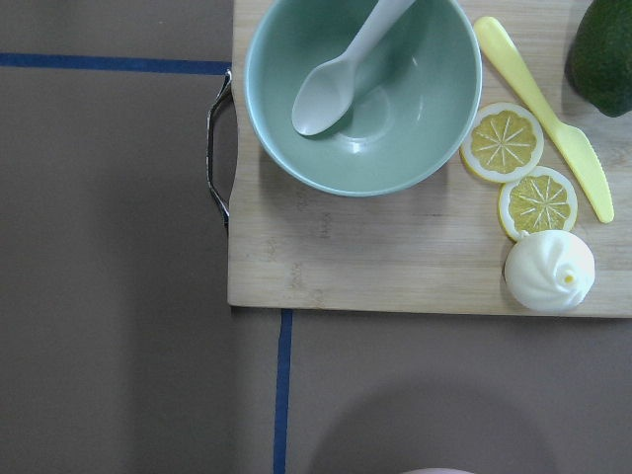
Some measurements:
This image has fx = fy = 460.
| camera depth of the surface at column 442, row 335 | 35.0 cm |
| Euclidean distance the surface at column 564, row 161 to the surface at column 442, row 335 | 15.8 cm |
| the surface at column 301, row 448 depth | 35.5 cm |
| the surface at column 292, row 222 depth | 33.8 cm |
